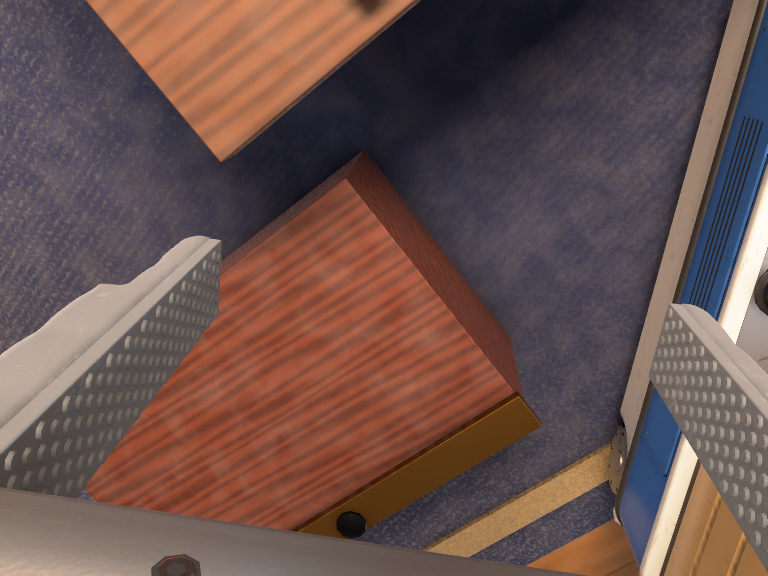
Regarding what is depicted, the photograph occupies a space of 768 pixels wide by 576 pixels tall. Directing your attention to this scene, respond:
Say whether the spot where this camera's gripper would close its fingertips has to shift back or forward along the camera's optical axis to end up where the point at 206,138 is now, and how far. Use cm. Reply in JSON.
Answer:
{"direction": "forward", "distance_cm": 34.1}

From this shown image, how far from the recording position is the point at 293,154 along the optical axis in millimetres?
974

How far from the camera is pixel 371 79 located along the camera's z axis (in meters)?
0.932

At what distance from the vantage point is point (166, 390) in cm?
89.0

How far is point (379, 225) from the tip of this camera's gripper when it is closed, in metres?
0.592

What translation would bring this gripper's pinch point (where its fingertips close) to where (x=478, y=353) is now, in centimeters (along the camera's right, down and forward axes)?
(9.6, 7.2, 63.1)

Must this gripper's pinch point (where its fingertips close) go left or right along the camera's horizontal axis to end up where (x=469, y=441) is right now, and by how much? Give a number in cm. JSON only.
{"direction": "right", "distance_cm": 8.9}

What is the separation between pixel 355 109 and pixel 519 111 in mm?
217

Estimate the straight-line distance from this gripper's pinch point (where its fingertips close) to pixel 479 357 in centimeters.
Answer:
64.4

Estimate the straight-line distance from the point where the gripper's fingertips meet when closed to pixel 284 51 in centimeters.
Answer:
37.3

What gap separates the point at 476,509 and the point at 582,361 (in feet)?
1.008

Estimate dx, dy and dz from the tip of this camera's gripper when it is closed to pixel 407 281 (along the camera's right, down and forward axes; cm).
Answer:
(1.1, -1.4, 60.7)

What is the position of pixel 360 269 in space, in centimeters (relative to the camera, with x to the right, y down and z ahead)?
(-2.7, -2.1, 81.4)

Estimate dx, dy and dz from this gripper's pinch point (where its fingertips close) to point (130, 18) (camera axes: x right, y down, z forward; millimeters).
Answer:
(-203, -205, 315)

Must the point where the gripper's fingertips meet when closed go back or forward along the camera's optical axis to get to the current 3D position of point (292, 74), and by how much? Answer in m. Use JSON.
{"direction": "forward", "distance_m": 0.319}

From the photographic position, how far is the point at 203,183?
0.999m

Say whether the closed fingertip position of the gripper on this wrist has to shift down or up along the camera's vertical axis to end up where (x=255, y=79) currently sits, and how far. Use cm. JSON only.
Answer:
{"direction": "up", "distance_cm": 16.2}

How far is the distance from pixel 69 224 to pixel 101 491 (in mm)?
385

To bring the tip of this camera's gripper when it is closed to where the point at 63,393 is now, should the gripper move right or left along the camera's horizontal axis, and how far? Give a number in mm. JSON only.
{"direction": "left", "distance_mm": 69}

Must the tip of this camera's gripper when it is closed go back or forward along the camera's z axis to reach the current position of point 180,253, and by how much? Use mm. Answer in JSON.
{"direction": "back", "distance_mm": 20}
